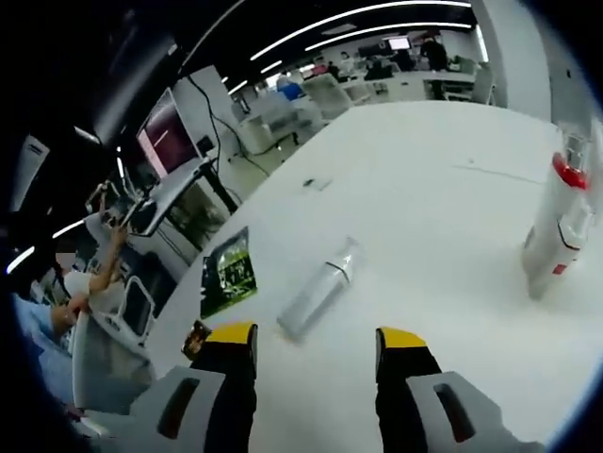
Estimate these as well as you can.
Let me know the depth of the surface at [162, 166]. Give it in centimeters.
50.3 cm.

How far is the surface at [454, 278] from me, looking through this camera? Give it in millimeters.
167 mm.

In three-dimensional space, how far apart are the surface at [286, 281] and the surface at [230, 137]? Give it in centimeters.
422.1 cm.

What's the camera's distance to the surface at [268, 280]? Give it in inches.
10.3 in.

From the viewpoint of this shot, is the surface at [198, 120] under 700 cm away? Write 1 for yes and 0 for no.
1

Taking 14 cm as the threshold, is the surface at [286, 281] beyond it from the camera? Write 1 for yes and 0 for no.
1

